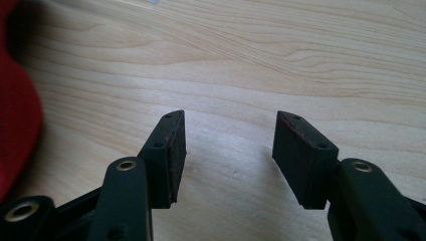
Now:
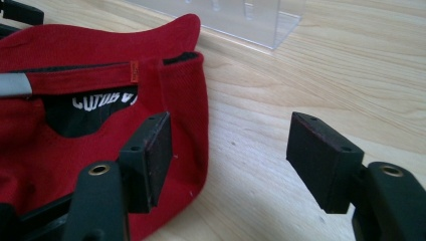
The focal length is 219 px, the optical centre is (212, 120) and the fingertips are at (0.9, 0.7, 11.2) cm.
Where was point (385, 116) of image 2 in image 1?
[267, 61]
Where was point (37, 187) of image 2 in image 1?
out of view
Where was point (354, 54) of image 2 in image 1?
[240, 0]
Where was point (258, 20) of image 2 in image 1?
out of view
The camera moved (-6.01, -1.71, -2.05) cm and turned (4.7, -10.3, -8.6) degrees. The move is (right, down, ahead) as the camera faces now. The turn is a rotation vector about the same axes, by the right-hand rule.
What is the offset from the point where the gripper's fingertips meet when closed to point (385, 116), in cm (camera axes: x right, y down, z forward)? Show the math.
Same point in image 1: (267, 61)
Lens distortion: small
Without the rotation = (267, 61) rotated by (-4.7, 10.3, 8.6) degrees = (317, 89)
Shift in x = 317 - 385 = -68 px
Pixels from centre = 317 - 212 = 105 px
Depth = (focal length * move right - pixels from centre * move ahead) / shift = (219 * (-6.01) - 105 * (-2.05)) / (-68) = (-1316.19 - (-215.25)) / (-68) = -1100.94 / (-68) = 16.2 cm
Right of the camera = (x - centre x) * depth / focal length = (385 - 212) * 16.2 / 219 = 12.8 cm
Down from the camera = (y - centre y) * depth / focal length = (116 - 120) * 16.2 / 219 = -0.3 cm
From the fingertips = (right, down, depth) - fingertips = (12.8, -0.3, 16.2) - (0.9, 0.7, 11.2) = (11.9, -1.0, 5.0) cm
Between the fingers? no
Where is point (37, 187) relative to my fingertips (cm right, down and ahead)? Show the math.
Same point in image 1: out of view, so can't triangulate
Depth by eye: about 15.0 cm
Right of the camera = (x - centre x) * depth / focal length = (37 - 212) * 15.0 / 219 = -12.0 cm
Down from the camera = (y - centre y) * depth / focal length = (187 - 120) * 15.0 / 219 = 4.6 cm
From the fingertips = (right, down, depth) - fingertips = (-12.0, 4.6, 15.0) - (0.9, 0.7, 11.2) = (-12.9, 3.9, 3.8) cm
Between the fingers? no
